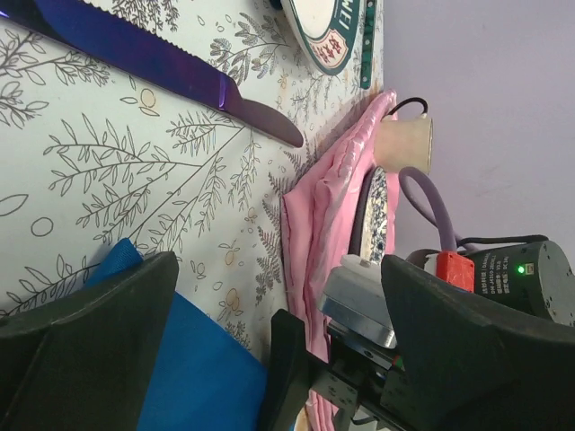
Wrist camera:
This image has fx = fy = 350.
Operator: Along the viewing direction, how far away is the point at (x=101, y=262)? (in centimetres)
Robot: ~12.3 cm
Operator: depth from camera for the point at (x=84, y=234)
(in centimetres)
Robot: ~11.6 cm
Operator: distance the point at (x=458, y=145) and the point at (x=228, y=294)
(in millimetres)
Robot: ~608 mm
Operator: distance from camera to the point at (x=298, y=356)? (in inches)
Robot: ~9.2 in
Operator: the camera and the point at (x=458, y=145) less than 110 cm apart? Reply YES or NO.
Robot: YES
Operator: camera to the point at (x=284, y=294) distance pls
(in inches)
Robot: ~11.0 in
